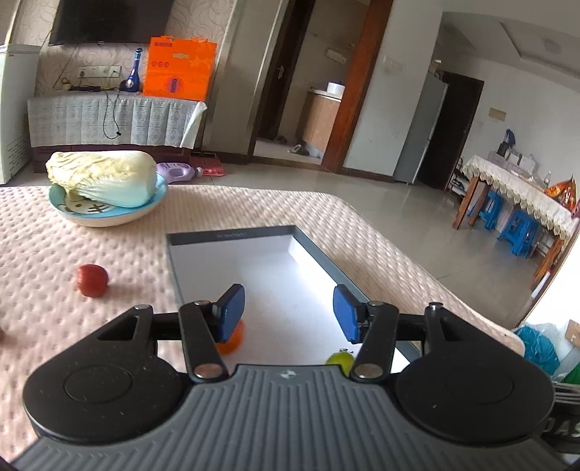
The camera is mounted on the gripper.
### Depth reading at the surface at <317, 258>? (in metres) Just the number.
0.33

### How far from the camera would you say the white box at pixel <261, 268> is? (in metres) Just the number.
0.33

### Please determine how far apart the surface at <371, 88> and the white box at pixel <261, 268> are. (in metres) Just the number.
2.62

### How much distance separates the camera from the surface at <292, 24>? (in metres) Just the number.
2.72

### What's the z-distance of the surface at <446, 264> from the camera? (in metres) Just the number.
1.67

